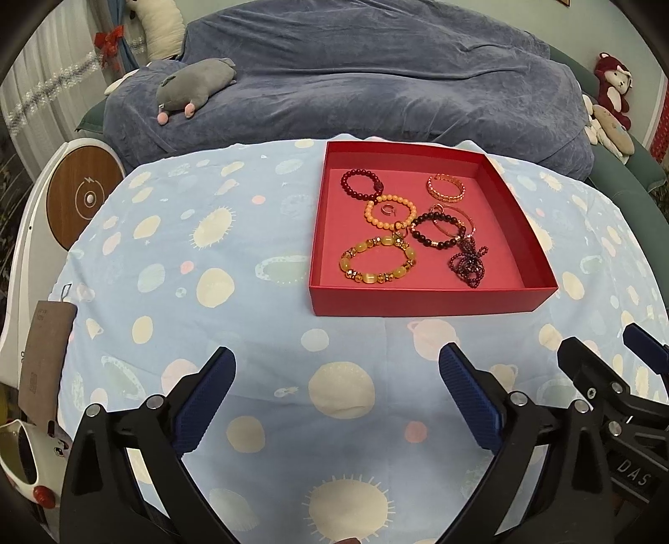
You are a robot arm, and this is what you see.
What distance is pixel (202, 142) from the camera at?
784 millimeters.

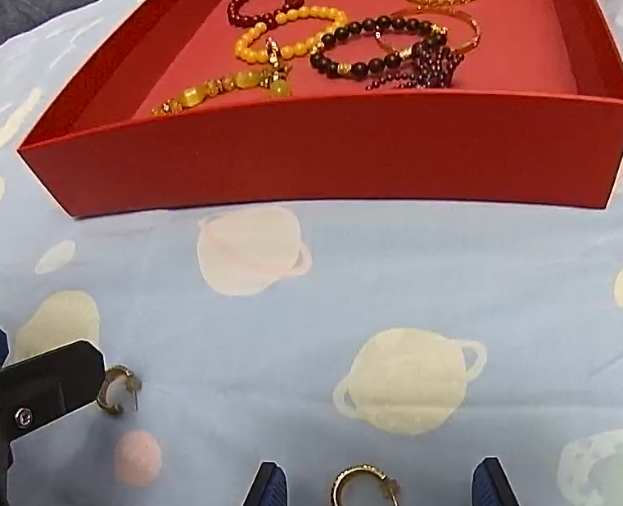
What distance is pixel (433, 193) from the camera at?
177 millimeters.

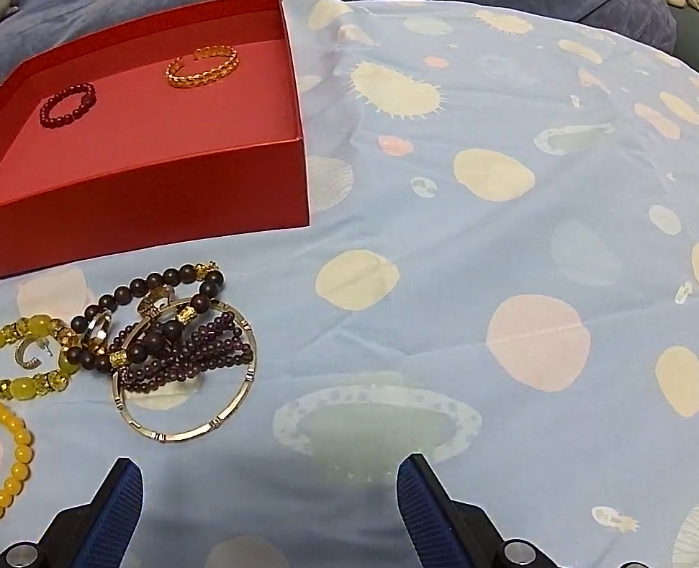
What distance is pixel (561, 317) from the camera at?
178 millimeters.

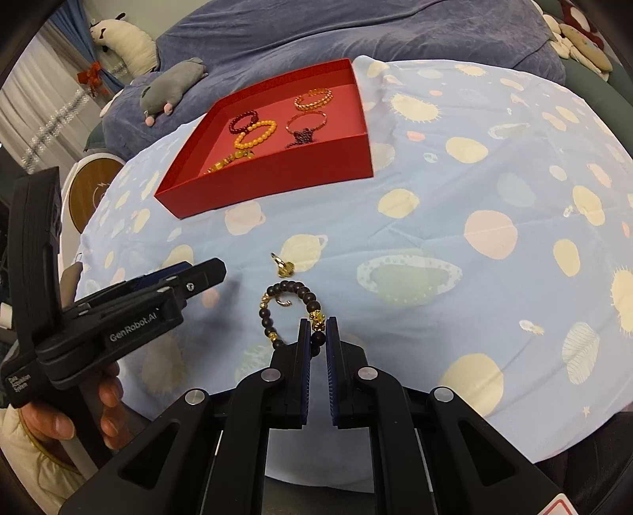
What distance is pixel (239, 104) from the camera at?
346 millimeters.

